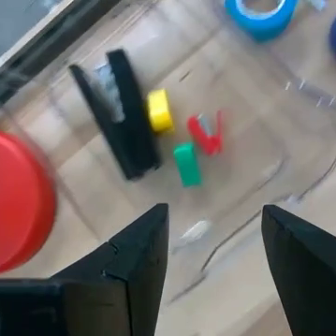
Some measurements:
What's the distance from my viewpoint to the black stapler @ [119, 111]? Use mm. Answer: Around 283 mm.
Pixel [68, 42] is how far from the camera? Use mm. Answer: 325 mm.
What's the distance from my viewpoint to pixel [238, 67]? Use mm. Answer: Approximately 291 mm.
